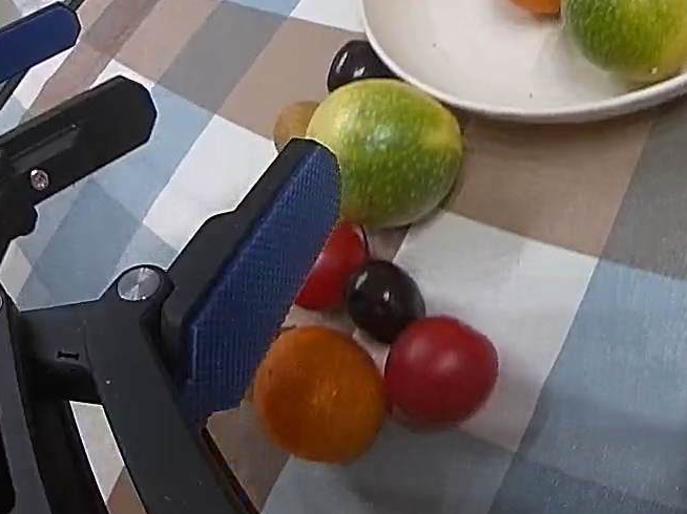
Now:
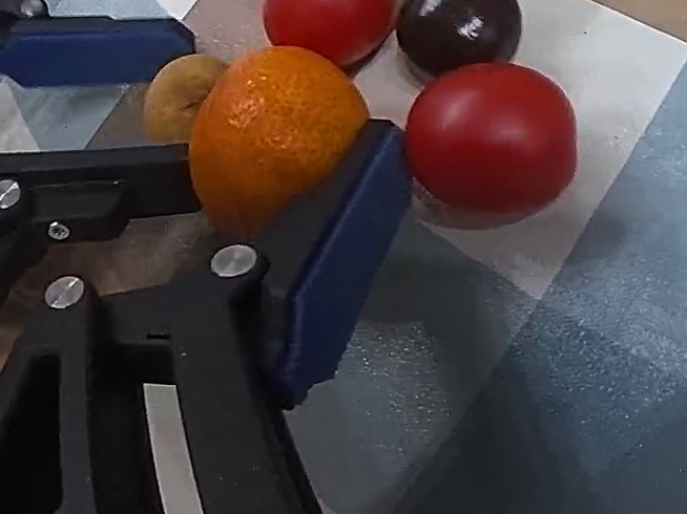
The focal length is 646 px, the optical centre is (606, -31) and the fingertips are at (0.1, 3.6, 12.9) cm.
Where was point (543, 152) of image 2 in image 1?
[472, 376]
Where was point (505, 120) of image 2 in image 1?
[443, 357]
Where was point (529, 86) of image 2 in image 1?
[455, 331]
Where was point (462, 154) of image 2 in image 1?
[419, 386]
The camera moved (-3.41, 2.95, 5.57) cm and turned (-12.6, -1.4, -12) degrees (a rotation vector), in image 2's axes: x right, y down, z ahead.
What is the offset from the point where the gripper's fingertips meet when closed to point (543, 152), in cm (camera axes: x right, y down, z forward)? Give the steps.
In image 1: (472, 376)
Lens distortion: too large to triangulate
Depth ≈ 11.8 cm
Right of the camera ≈ -1.2 cm
Down from the camera ≈ 3.5 cm
From the fingertips = (right, down, depth) - fingertips = (-1.2, 3.5, 11.8) - (0.1, 3.6, 12.9) = (-1.3, -0.1, -1.1) cm
Is that point where the fingertips would close? yes
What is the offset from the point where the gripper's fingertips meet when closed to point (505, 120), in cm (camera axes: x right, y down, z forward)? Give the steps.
In image 1: (443, 357)
Lens distortion: too large to triangulate
Depth ≈ 11.6 cm
Right of the camera = (x - centre x) * depth / focal length = (505 - 606) * 11.6 / 646 = -1.8 cm
Down from the camera = (y - centre y) * depth / focal length = (120 - (-31)) * 11.6 / 646 = 2.7 cm
From the fingertips = (right, down, depth) - fingertips = (-1.8, 2.7, 11.6) - (0.1, 3.6, 12.9) = (-1.9, -0.9, -1.3) cm
Is that point where the fingertips would close? maybe
